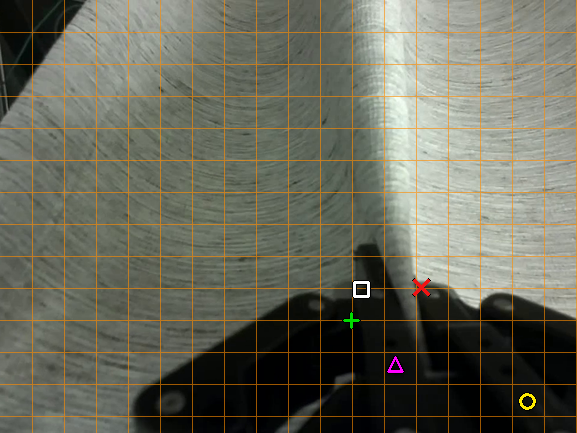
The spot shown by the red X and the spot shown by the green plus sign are 1 in apart.
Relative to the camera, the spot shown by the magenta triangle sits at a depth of 4 in.
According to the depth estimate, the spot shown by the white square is 5 in from the camera.
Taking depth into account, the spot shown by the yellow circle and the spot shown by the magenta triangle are 1 in apart.
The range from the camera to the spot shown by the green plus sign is 5 in.
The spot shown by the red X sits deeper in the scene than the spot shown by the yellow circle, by 2 in.
